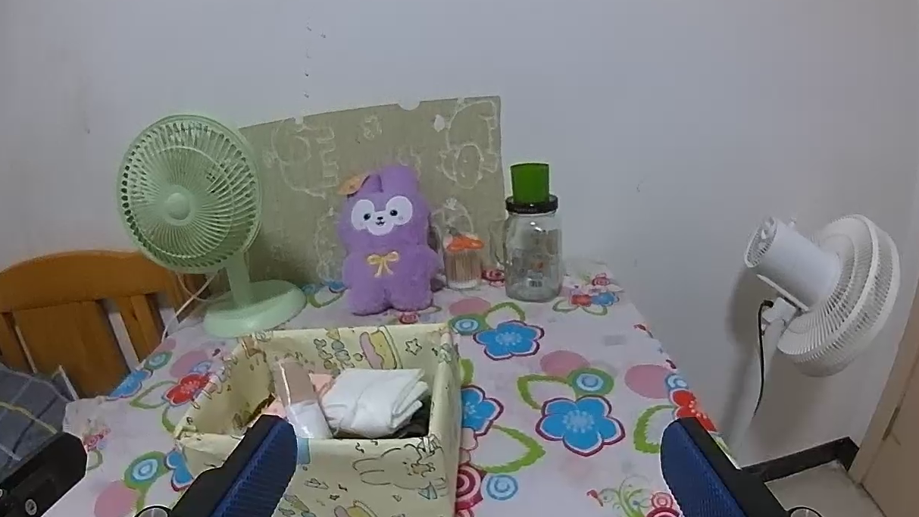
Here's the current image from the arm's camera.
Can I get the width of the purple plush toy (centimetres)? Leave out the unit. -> 12.5
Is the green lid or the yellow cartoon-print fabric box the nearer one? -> yellow cartoon-print fabric box
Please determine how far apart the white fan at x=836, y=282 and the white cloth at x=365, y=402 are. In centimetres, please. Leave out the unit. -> 71.0
